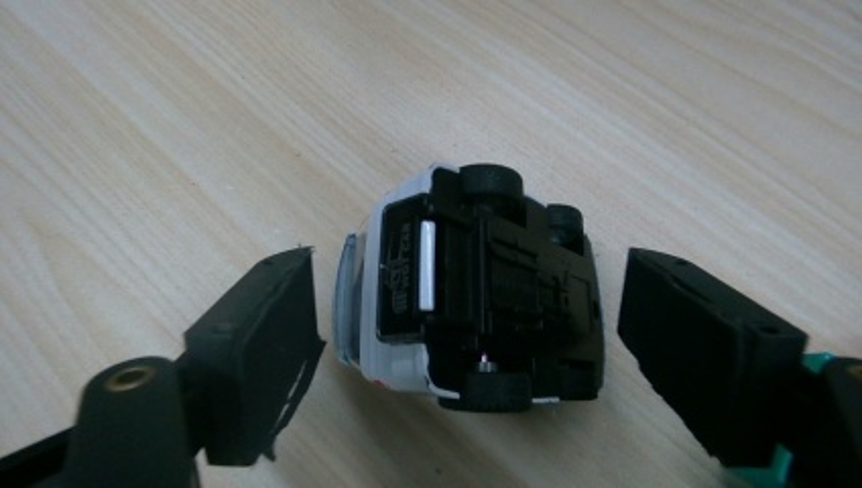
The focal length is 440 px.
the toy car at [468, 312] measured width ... 5.3 cm.
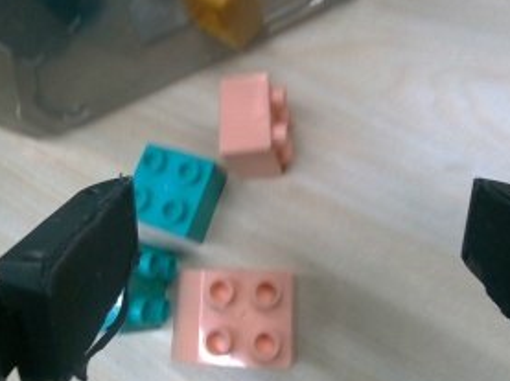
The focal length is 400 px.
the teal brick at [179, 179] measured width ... 3.5 cm.
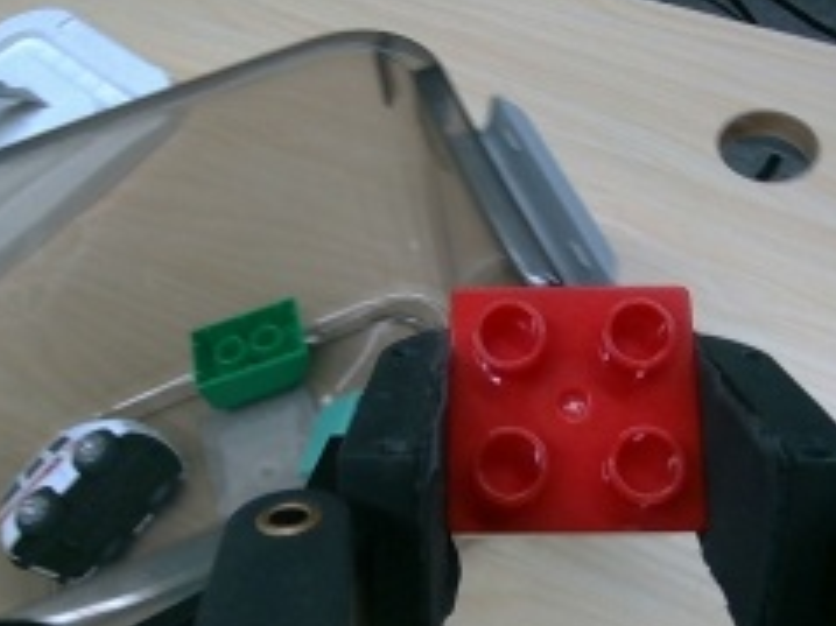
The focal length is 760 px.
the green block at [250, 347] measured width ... 4.7 cm.
